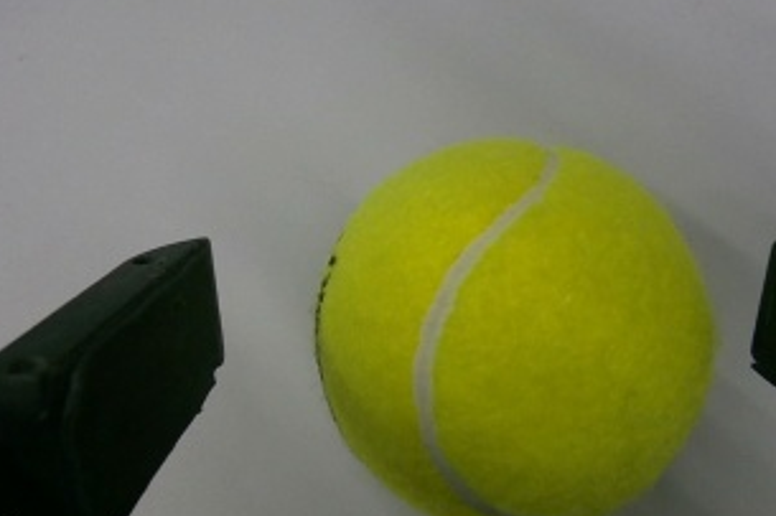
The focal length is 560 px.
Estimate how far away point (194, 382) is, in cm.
8.1
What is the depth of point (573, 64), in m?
0.147
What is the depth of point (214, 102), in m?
0.158
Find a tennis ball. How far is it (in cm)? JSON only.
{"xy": [517, 329], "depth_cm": 6.8}
